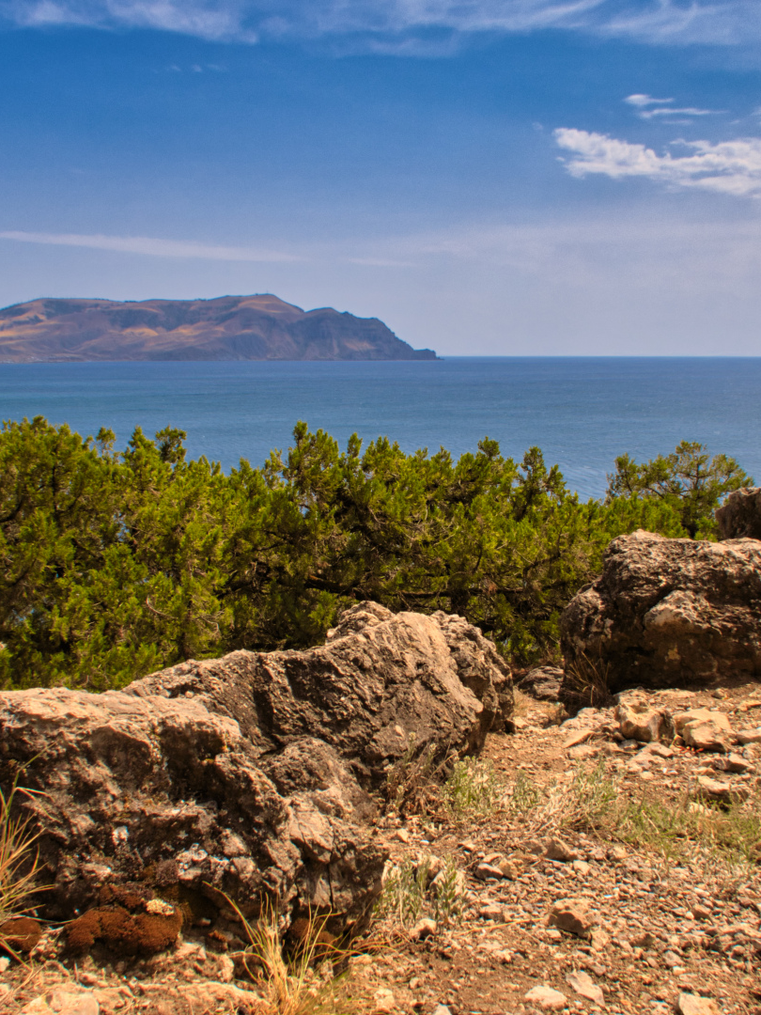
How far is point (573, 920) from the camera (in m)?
3.451
